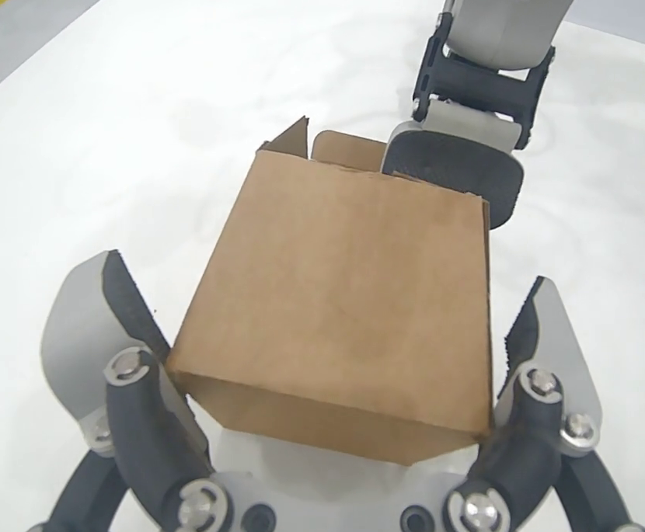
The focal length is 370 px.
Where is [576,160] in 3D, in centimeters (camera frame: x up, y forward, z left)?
(8.0, 26.6, -19.2)

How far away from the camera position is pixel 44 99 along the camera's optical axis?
0.264 metres

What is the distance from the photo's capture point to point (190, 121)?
0.259m

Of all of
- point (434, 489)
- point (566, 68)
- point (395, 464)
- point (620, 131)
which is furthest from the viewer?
point (566, 68)

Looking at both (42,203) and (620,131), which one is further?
(620,131)

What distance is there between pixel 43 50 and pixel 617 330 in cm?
45.4

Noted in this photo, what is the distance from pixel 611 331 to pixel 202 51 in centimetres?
35.3

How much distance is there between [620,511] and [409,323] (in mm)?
56

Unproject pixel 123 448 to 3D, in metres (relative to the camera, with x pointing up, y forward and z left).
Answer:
(-0.032, 0.065, 0.035)

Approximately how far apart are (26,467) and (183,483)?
129 millimetres

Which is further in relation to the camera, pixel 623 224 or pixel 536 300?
pixel 623 224

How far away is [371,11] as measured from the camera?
0.365 m

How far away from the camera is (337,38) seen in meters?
0.332

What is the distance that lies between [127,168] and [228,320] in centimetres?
18.5

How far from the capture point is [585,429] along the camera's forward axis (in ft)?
0.245

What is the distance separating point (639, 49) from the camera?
14.87 inches

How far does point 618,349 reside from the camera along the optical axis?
0.184m

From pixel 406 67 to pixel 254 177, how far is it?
263 mm

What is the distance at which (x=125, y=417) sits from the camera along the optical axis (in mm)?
68

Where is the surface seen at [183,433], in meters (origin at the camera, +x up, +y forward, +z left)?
(-0.033, 0.074, 0.027)

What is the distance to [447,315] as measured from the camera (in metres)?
0.095

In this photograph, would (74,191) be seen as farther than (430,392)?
Yes

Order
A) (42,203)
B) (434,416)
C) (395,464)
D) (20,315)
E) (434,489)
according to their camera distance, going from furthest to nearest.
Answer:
(42,203) > (20,315) > (395,464) > (434,416) > (434,489)
